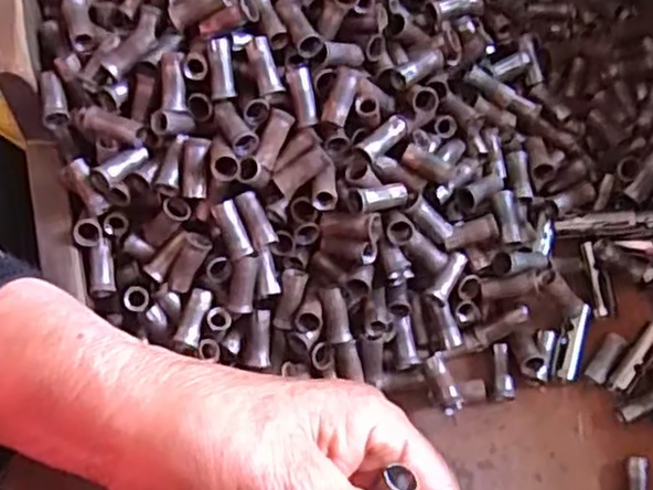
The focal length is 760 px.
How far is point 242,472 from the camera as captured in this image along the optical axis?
0.223m

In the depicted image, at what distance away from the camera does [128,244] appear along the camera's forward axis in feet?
1.080

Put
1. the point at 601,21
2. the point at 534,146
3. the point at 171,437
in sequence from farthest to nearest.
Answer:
the point at 601,21 > the point at 534,146 > the point at 171,437

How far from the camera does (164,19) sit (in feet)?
1.078

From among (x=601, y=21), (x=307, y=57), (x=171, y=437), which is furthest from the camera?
(x=601, y=21)

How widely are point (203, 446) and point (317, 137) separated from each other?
0.146 m

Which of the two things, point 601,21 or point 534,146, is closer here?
point 534,146

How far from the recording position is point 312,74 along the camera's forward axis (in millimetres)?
324

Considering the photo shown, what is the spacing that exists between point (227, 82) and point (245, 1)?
35 mm

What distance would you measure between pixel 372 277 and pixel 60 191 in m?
0.144

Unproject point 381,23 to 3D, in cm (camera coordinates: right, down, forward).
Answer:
(2.5, -10.0, 33.9)

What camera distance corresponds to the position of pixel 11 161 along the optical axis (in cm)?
38.2

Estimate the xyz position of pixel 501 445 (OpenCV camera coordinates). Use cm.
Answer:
(7.9, 9.0, 34.2)

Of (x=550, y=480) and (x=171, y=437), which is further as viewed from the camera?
(x=550, y=480)

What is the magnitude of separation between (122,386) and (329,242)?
12.3 centimetres

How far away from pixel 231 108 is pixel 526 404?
188 mm

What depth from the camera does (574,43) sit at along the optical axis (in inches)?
15.87

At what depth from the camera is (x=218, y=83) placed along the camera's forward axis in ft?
1.041

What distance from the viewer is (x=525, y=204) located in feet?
1.170

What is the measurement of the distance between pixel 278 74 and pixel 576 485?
0.729 feet

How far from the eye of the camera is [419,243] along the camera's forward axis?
0.331 metres

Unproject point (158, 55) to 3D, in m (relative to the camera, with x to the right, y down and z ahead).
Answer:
(-0.072, -0.081, 0.322)

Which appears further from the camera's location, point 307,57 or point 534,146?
point 534,146
